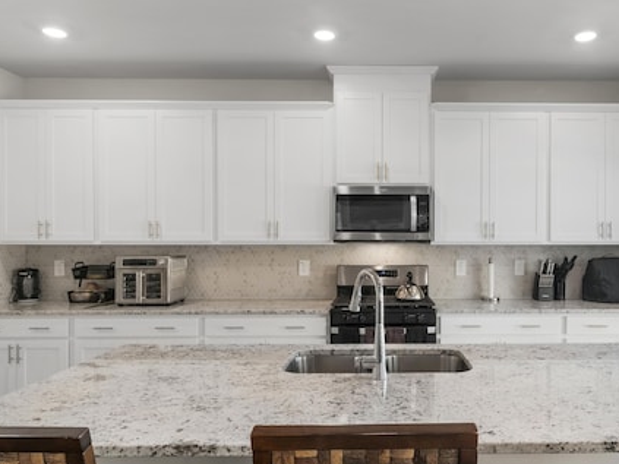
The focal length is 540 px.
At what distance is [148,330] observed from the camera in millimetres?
3825

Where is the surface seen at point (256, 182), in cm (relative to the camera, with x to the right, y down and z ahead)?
(-39, -37, 409)

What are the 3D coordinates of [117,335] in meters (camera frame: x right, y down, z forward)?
(-1.33, 0.73, 3.83)

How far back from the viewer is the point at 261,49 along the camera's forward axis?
369 cm

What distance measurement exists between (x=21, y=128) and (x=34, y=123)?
4.0 inches

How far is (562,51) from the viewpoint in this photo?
359 centimetres

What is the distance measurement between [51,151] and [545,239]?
3751 mm

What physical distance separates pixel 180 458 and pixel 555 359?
55.7 inches

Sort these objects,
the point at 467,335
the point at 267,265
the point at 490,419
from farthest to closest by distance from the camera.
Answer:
the point at 267,265, the point at 467,335, the point at 490,419

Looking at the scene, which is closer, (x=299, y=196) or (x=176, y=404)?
(x=176, y=404)

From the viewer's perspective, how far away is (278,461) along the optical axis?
0.96 m

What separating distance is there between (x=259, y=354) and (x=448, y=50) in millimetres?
2515

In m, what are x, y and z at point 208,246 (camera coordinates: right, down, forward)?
(-0.81, 0.12, 4.45)

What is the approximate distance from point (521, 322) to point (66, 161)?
3528 mm

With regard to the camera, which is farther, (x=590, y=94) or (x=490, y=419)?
(x=590, y=94)

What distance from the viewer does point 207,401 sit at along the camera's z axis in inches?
61.1

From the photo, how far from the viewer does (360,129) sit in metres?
3.99

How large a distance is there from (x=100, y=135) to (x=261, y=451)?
371 cm

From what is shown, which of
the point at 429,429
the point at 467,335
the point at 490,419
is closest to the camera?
the point at 429,429

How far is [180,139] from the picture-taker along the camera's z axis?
4.13 metres

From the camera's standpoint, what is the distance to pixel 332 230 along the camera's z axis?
159 inches

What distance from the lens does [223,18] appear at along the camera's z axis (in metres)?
3.21

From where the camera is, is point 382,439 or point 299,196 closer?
point 382,439
